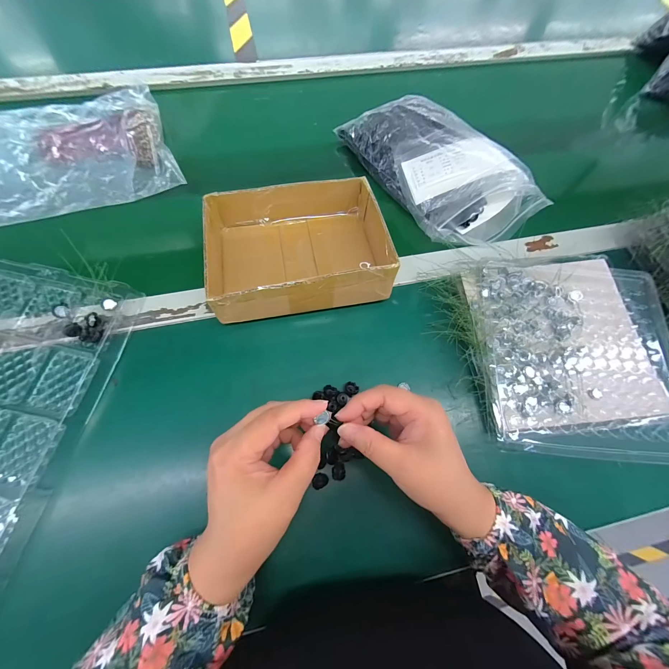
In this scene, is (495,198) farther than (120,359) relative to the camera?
Yes

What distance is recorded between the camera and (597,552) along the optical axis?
227 mm

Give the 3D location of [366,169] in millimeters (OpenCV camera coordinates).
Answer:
(50, -253, 437)

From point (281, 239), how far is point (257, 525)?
1.063 feet

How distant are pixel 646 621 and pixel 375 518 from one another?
20.8 centimetres

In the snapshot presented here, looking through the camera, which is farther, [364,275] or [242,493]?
[364,275]

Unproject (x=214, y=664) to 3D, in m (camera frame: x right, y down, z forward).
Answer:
(-0.076, 0.209, 0.180)

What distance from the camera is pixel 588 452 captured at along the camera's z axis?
11.04 inches

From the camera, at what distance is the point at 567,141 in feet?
2.659

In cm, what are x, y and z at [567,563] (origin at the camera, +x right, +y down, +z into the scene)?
(17.5, 17.2, 21.4)

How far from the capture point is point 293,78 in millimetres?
522

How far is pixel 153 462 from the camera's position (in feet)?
0.946

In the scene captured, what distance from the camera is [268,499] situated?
0.595 ft

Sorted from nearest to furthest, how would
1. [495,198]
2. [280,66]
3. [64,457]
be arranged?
[64,457]
[495,198]
[280,66]

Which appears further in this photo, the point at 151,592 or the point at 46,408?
the point at 46,408

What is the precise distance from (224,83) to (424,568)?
761mm

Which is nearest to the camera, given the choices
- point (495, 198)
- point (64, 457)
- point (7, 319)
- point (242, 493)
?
point (242, 493)

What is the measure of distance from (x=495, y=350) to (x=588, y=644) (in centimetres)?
23.3

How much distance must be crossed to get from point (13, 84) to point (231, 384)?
65.3 centimetres

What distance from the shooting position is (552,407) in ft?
0.954

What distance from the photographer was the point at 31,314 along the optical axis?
0.332m

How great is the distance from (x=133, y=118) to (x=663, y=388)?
76.9cm

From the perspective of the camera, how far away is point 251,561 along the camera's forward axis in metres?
0.180
